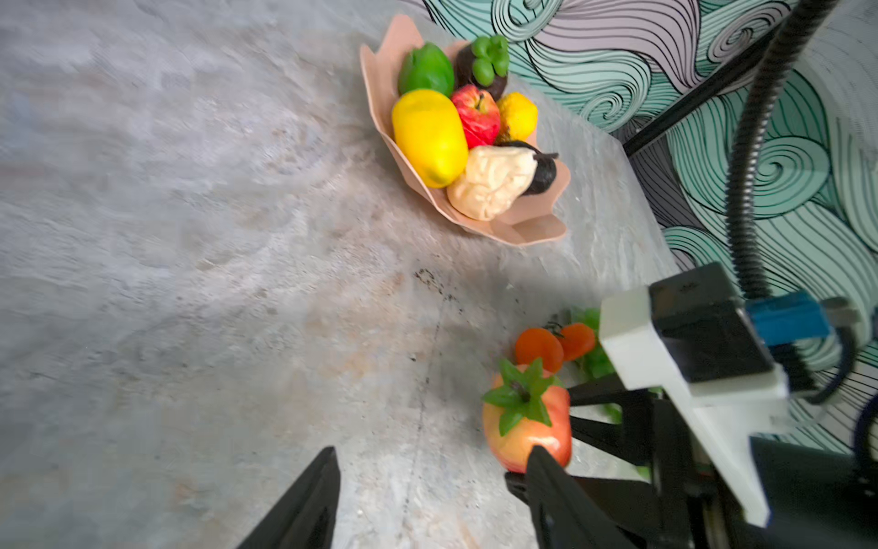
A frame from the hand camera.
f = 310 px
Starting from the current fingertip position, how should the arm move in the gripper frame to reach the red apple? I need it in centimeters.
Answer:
4.6cm to the right; 10.0cm up; 28.9cm forward
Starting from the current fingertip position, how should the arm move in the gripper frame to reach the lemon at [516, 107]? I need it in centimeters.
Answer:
9.7cm to the right; 9.6cm up; 32.0cm forward
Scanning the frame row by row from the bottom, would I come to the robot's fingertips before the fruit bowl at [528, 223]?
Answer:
yes
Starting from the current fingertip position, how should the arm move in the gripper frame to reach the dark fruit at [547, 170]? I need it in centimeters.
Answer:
12.1cm to the right; 4.2cm up; 26.8cm forward
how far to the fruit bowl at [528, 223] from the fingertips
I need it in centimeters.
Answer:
28.1cm
